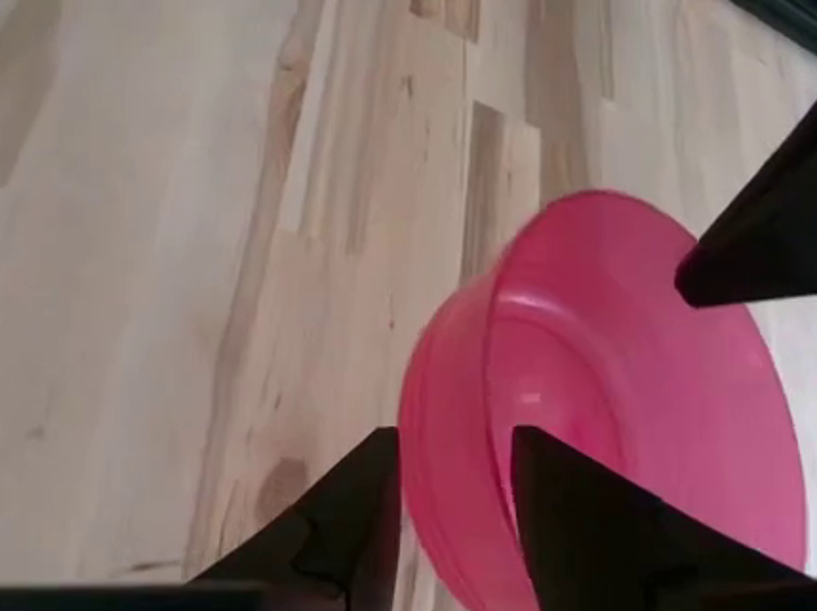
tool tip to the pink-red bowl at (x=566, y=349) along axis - 3.3 inches
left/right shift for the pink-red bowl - Right by 1.5 inches
